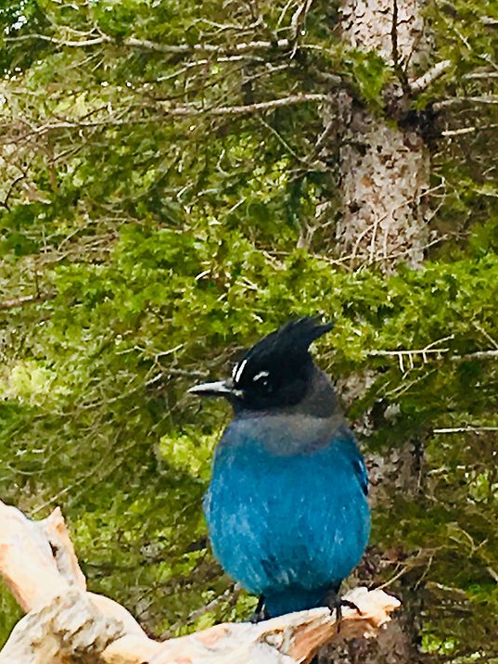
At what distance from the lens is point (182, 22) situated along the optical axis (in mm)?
5056

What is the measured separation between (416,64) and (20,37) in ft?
6.78

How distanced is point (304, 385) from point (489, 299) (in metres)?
0.75

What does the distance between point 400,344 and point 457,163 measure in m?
2.77

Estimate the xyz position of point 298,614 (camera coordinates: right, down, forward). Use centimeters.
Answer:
(13, 73, 305)

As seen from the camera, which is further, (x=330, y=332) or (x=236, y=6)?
(x=236, y=6)

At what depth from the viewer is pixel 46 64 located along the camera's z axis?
17.4ft

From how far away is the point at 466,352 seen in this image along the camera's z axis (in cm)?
444

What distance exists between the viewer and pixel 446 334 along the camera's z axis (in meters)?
4.27

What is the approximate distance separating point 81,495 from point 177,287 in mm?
1904

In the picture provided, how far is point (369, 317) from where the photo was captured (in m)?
4.32

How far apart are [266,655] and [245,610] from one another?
11.4 feet

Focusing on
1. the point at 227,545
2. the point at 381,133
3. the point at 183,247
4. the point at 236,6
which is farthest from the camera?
the point at 381,133

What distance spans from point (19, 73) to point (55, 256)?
2.93ft

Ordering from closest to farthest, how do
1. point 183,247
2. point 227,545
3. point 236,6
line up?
1. point 227,545
2. point 183,247
3. point 236,6

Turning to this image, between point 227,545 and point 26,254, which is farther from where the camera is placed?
point 26,254

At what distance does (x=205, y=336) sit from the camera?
4.58m

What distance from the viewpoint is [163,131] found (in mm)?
5906

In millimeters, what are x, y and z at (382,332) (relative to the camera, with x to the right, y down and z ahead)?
(472, 2, 4171)

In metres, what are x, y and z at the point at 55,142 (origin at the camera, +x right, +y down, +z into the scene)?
(-0.97, -0.95, 5.91)

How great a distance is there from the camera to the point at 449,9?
6.51 m

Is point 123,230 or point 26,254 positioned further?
point 26,254

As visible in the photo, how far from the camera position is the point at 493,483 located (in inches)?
239
